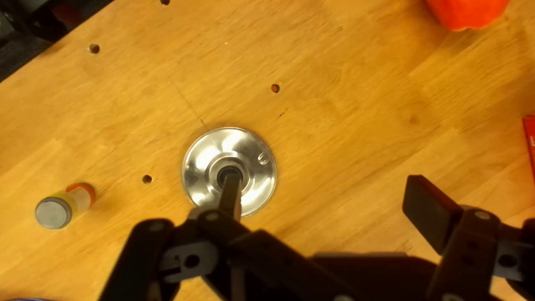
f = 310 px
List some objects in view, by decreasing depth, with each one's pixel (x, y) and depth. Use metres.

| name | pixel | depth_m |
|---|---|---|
| silver metal lid | [219, 153] | 0.304 |
| small bottle | [56, 210] | 0.253 |
| silver metal lid | [52, 212] | 0.253 |

